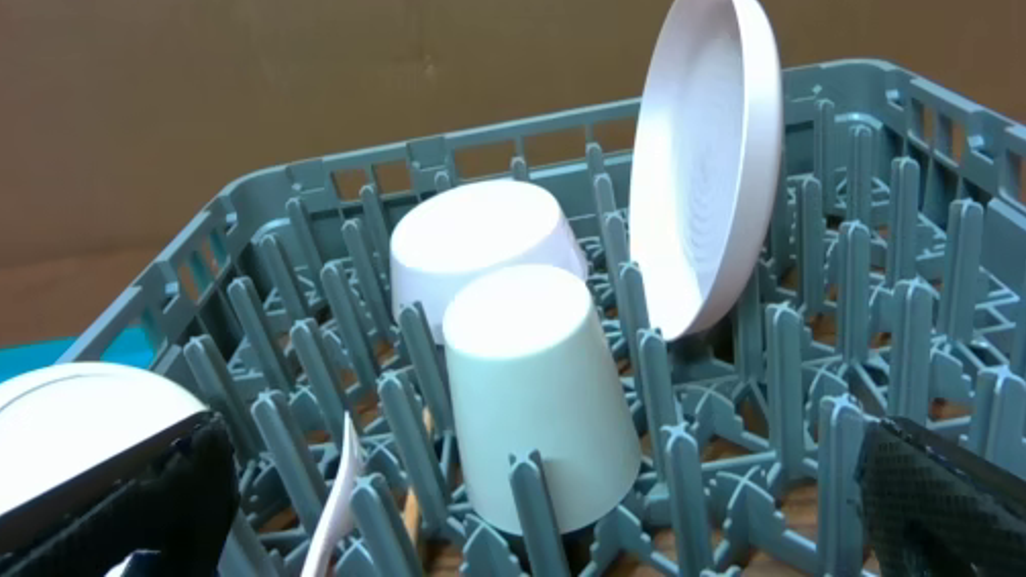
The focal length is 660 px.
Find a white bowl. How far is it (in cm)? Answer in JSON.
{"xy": [708, 139], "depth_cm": 35.3}
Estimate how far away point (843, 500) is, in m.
0.22
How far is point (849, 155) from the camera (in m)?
0.43
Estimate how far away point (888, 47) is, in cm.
56.4
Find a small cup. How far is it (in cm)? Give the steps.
Pixel: (533, 370)
Opposite edges: (519, 265), (563, 531)
Apparent span = sqrt((563 - 519)^2 + (531 - 265)^2) = 270 px
Physical span ≈ 10.1 cm
Depth = focal length * physical span / apparent span = 660 * 10.1 / 270 = 24.7 cm
